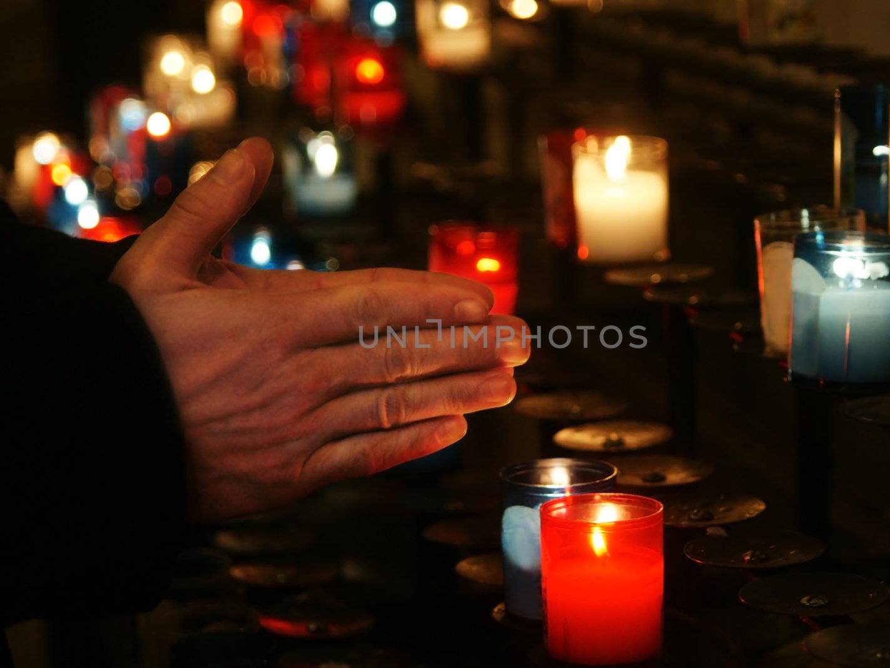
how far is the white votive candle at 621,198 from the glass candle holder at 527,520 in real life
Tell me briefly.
~310 mm
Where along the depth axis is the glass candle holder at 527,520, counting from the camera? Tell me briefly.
Roughly 883 mm from the viewpoint.
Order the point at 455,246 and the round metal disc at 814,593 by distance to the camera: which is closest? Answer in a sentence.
The round metal disc at 814,593 is nearer.
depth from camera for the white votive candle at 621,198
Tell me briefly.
About 1144 mm from the camera.
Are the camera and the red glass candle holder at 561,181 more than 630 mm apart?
Yep
